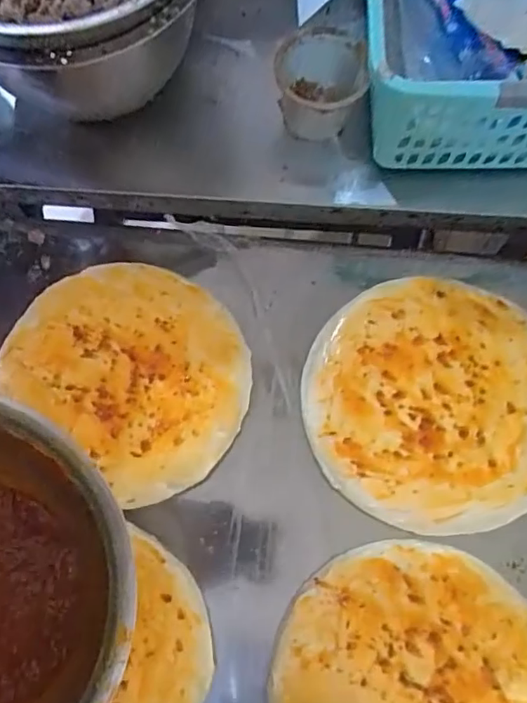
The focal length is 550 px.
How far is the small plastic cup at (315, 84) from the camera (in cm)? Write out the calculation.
Edges: (320, 27), (320, 142)
True size ≈ 9.3 cm
Apparent size = 142 − 27 = 115 px
Depth = focal length × true size ÷ apparent size = 550 × 9.3 ÷ 115 = 44.5 cm
